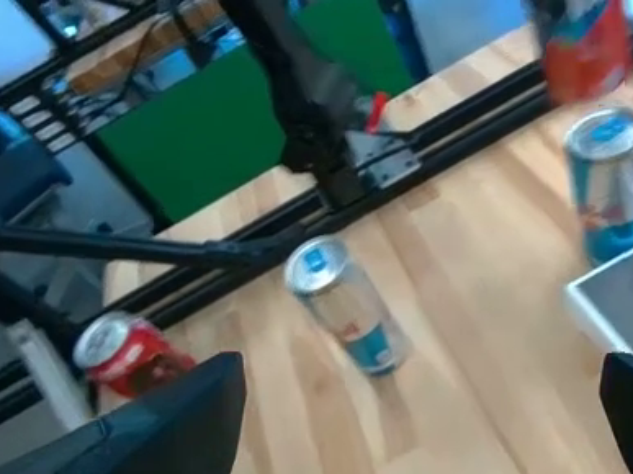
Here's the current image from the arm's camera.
**To reach the red can @ (130,360), does the orange aluminium can @ (597,56) need to go left or right, judging by the image?
Options: right | left**
left

**Compared with the red can @ (130,360), is the orange aluminium can @ (597,56) down or up in the picture?
Options: down | up**
up

